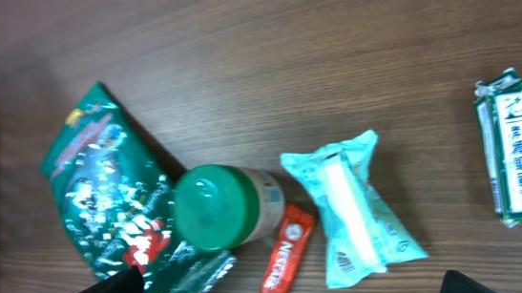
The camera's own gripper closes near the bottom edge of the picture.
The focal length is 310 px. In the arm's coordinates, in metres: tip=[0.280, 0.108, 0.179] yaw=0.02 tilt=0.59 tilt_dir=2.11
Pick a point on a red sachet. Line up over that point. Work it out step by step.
Red sachet: at (297, 223)
Going straight down, the gripper lands at: (353, 232)
Offset right in the picture ≈ -0.056 m
Offset up in the picture ≈ 0.002 m
Picture right, in the arm's axes = (cos(yaw), sin(yaw)) = (cos(0.02), sin(0.02)) = (1.000, 0.020)
Picture up, in the arm's axes = (-sin(yaw), cos(yaw)) = (-0.020, 1.000)
Move = offset right · picture right + offset up · picture up = -0.056 · (1.000, 0.020) + 0.002 · (-0.020, 1.000) = (-0.056, 0.001) m
Goal = tip + move = (0.280, 0.108) + (-0.056, 0.001) = (0.224, 0.109) m
Length of the move = √((-0.056)² + 0.001²) = 0.056 m
Lined up before the move (within 0.02 m)? 0.056 ≥ 0.02, so no
